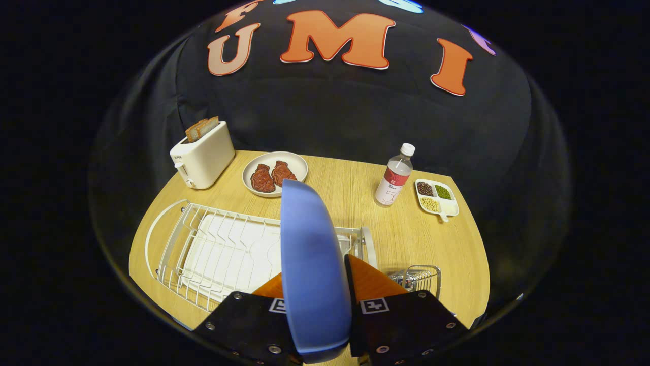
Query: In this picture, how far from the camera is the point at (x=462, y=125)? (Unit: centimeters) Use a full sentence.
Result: Seen from the camera, the point at (x=462, y=125) lies at a depth of 41.6 cm.
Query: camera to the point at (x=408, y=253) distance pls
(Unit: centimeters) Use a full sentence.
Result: Seen from the camera, the point at (x=408, y=253) lies at a depth of 30.5 cm.
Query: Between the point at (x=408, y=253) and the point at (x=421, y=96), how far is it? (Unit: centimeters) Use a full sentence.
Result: In the real scene, the point at (x=421, y=96) and the point at (x=408, y=253) are separated by 51.7 cm, point to point.
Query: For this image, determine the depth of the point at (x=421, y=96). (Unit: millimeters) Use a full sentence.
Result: The camera is separated from the point at (x=421, y=96) by 387 mm.
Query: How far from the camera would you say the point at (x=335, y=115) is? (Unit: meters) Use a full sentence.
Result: The distance from the camera to the point at (x=335, y=115) is 0.501 m.
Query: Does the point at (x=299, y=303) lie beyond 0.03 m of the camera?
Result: Yes
